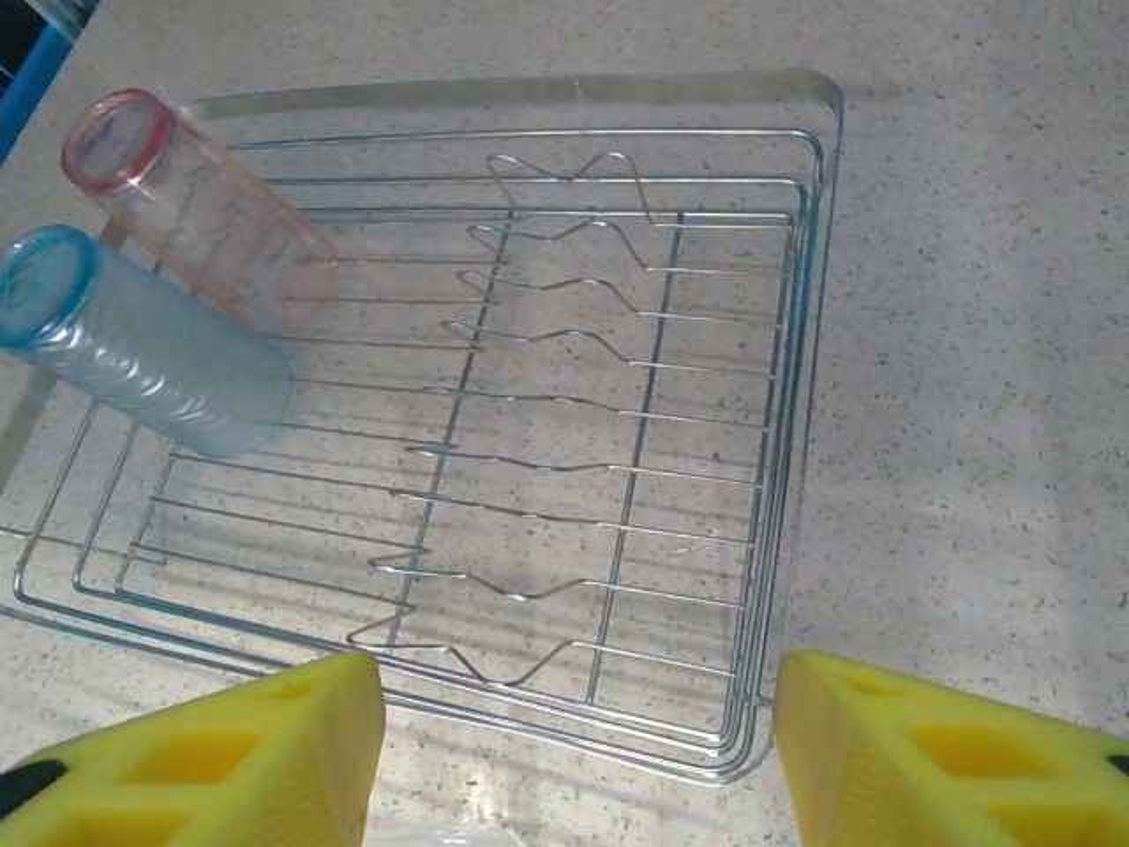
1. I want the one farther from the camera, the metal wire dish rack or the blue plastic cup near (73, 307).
metal wire dish rack
